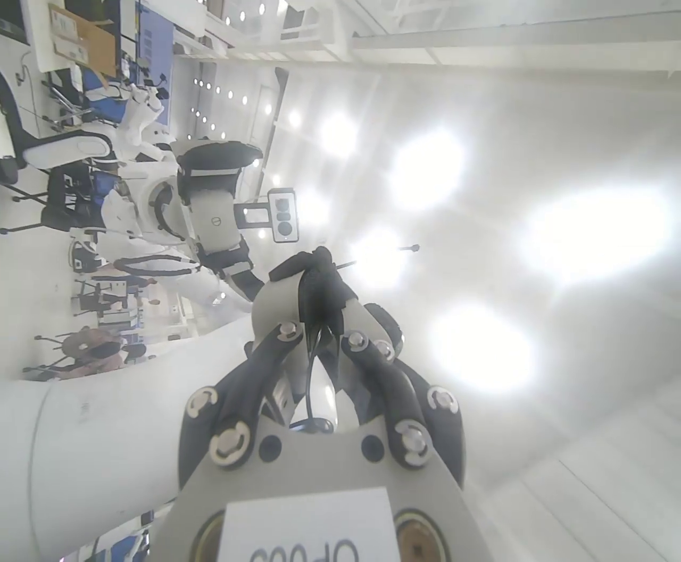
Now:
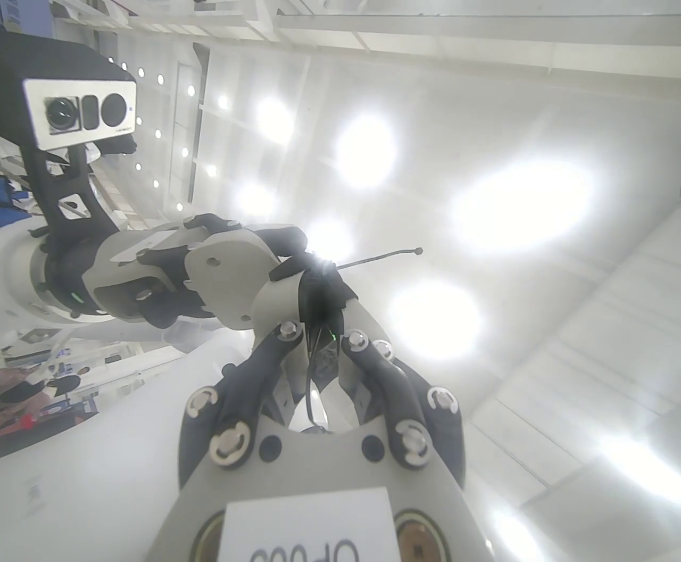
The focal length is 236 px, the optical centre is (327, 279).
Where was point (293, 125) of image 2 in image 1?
[356, 139]
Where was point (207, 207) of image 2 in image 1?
[268, 212]
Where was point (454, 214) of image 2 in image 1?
[523, 236]
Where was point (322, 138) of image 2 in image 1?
[382, 151]
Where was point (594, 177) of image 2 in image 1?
out of view
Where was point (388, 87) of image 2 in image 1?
[458, 100]
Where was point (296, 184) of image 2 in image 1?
[351, 195]
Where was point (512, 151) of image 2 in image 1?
[606, 169]
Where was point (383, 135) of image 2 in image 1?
[447, 149]
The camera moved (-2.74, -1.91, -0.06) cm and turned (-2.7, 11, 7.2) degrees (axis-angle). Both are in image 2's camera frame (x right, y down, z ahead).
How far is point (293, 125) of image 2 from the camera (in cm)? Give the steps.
Match in image 1: (356, 139)
Lens distortion: small
Corrected for the turn = (356, 139) rotated by (2.7, -11, -7.2) degrees = (292, 123)
Disparity in y = 123 − 125 = -2 px, too small to triangulate
Estimated depth ≈ 306.4 cm
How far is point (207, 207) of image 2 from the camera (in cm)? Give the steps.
Match in image 1: (268, 212)
Lens distortion: small
Corrected for the turn = (268, 212) rotated by (2.7, -11, -7.2) degrees = (206, 206)
Disparity in x = 206 − 207 = -1 px, too small to triangulate
Estimated depth ≈ 512.1 cm
